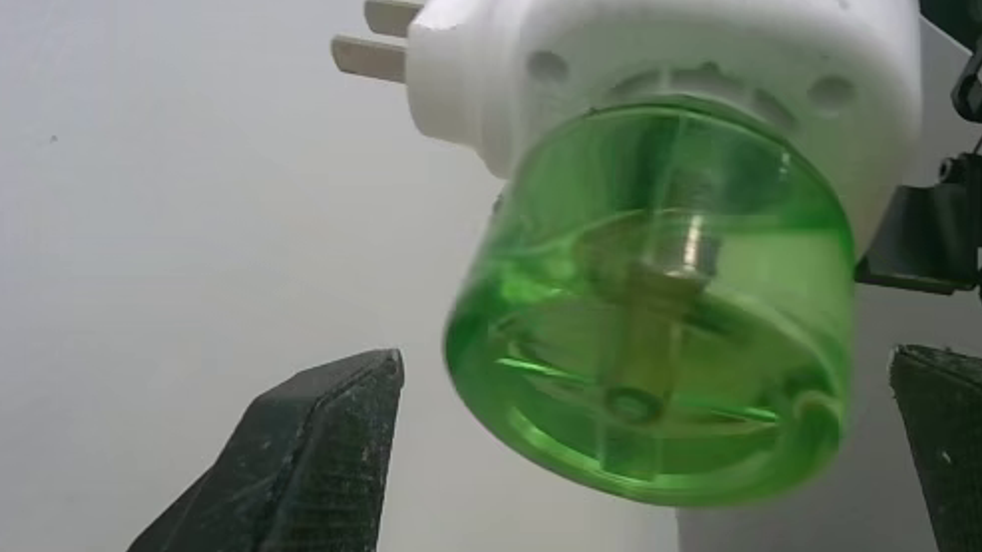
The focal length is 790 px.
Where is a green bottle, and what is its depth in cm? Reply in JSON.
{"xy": [648, 331], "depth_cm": 8.4}
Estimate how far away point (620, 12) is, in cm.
8.8
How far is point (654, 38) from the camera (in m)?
0.089
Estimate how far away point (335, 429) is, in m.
0.078
